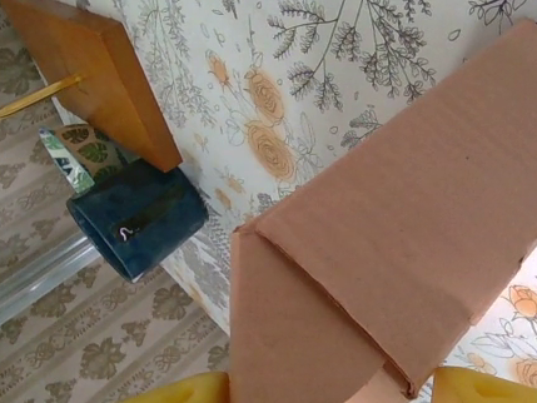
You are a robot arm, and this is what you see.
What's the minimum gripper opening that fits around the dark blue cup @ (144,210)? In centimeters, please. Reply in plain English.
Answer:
Width-wise, the dark blue cup @ (144,210) comes in at 8.0 cm.
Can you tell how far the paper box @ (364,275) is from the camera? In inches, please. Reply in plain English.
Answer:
The paper box @ (364,275) appears at a camera distance of 3.5 in.
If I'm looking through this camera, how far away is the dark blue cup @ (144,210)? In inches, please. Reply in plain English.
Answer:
In this image, the depth of the dark blue cup @ (144,210) is roughly 15.3 in.
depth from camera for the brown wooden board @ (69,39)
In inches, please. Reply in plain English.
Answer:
The brown wooden board @ (69,39) sits 14.4 in from the camera.
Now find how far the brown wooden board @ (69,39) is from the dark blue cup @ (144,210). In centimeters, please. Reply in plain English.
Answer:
The straight-line distance between the dark blue cup @ (144,210) and the brown wooden board @ (69,39) is 14.1 cm.
